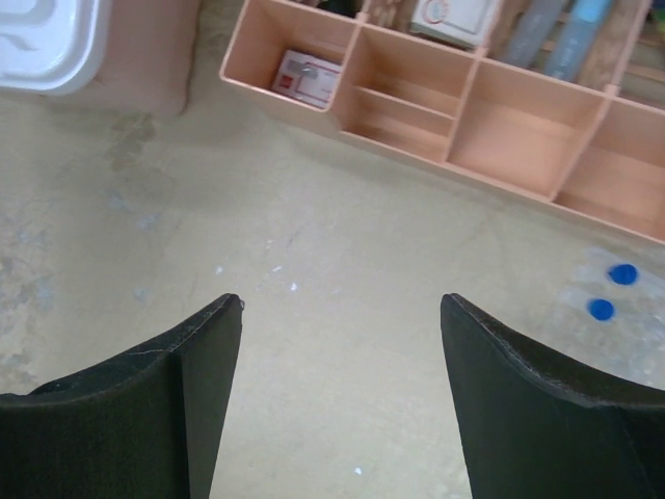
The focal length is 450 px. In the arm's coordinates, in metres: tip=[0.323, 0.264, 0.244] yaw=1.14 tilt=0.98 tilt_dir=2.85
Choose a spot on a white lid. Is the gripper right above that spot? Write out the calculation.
White lid: at (7, 44)
Going straight down, the gripper lands at: (399, 293)
Offset right in the image: about -0.220 m
Offset up in the image: about 0.150 m
Image right, in the arm's axes = (cos(yaw), sin(yaw)) = (cos(1.14), sin(1.14)) = (0.418, 0.909)
Image up, in the arm's axes = (-sin(yaw), cos(yaw)) = (-0.909, 0.418)
Move = offset right * image right + offset up * image up = -0.220 * (0.418, 0.909) + 0.150 * (-0.909, 0.418) = (-0.228, -0.137) m
Target = tip + move = (0.323, 0.264) + (-0.228, -0.137) = (0.095, 0.127) m
Distance to move = sqrt((-0.228)^2 + (-0.137)^2) = 0.266 m
Lined up (within 0.02 m)? 0.266 >= 0.02, so no
